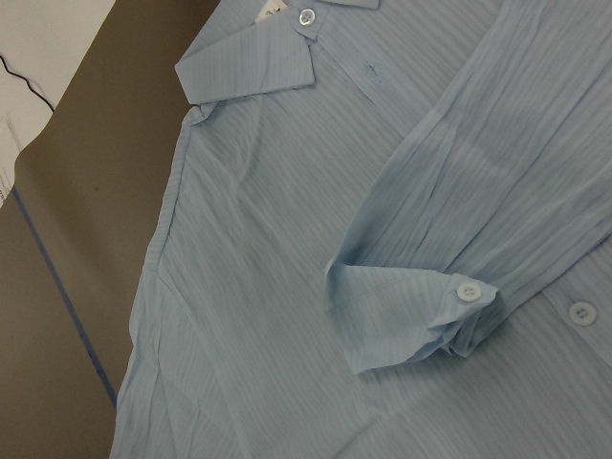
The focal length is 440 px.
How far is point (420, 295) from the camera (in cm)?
25.8
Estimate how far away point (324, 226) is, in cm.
31.7
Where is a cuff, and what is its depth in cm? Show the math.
Position in the image: (392, 316)
Edge pixels: (329, 317), (474, 326)
Span in pixels = √((474 − 329)² + (326 − 317)²) = 145 px
Physical span ≈ 9.4 cm
Distance from the camera = focal length × physical span ÷ span in pixels = 440 × 9.4 ÷ 145 = 28.5 cm
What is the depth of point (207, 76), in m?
0.37
